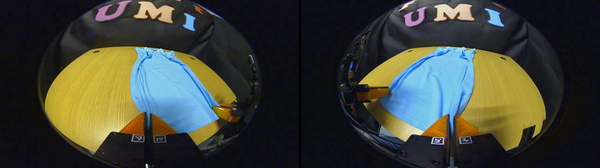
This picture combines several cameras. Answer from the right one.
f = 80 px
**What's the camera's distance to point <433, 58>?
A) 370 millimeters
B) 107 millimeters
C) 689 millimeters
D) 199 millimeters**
A

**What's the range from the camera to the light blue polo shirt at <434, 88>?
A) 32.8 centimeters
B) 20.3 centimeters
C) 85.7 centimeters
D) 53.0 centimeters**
B

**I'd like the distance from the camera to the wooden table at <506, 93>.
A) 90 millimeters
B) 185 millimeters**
B

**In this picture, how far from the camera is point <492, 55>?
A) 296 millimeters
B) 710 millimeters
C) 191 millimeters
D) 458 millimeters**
D

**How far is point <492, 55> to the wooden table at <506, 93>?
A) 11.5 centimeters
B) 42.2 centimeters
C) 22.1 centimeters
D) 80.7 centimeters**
B

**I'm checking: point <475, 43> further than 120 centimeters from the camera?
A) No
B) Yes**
A

